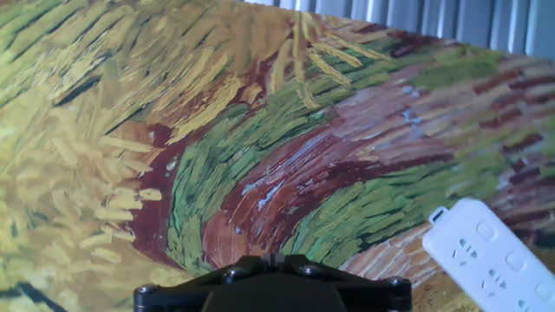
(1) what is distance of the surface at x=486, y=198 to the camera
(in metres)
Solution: 0.426
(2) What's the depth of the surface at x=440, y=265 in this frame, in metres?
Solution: 0.406
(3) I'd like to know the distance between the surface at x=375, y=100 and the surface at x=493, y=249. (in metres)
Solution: 0.192
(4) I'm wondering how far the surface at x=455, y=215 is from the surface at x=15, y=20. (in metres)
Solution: 0.516
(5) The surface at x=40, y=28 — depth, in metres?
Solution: 0.432
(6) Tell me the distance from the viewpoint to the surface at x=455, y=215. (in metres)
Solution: 0.399
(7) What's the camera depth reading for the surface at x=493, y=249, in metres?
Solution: 0.395
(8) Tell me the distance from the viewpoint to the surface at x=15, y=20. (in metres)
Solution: 0.432
